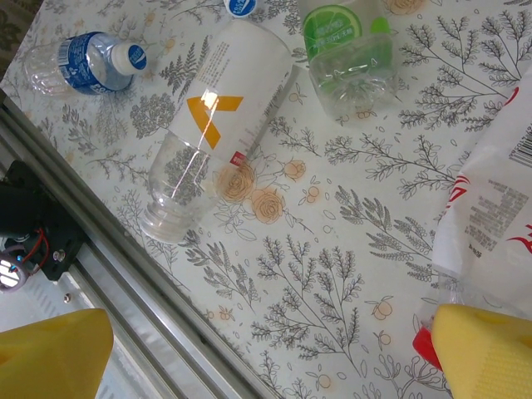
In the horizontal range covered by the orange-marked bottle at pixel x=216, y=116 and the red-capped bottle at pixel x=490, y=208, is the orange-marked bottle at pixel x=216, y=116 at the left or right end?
left
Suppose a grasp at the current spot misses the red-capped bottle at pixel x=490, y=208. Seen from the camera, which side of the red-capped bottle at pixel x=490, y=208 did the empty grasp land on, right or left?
left
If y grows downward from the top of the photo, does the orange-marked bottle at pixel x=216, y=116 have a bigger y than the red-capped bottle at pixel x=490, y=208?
no
